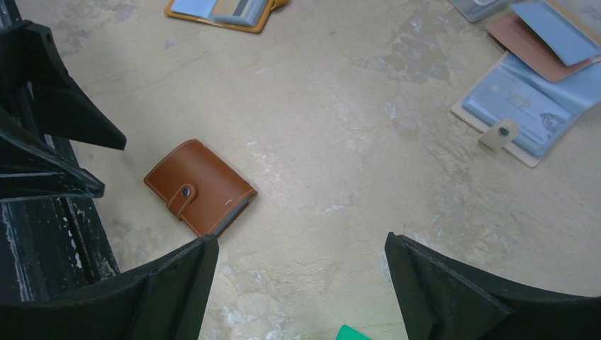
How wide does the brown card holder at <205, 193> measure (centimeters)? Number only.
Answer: 10.6
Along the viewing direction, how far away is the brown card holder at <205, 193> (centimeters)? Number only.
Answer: 32.8
